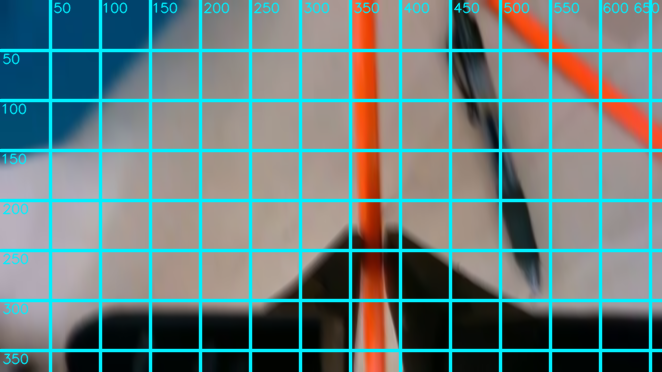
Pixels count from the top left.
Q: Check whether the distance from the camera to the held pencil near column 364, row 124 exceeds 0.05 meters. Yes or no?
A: yes
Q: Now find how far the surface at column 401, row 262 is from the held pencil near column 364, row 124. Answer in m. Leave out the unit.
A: 0.040
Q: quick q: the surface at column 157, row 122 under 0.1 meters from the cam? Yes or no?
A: no
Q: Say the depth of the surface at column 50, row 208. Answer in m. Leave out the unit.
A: 0.232
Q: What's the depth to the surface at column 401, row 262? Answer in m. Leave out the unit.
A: 0.081
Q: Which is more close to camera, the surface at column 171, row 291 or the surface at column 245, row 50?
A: surface at column 245, row 50
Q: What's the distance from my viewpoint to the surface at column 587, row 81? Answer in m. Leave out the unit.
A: 0.144
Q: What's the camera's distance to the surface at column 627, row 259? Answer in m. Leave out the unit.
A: 0.159
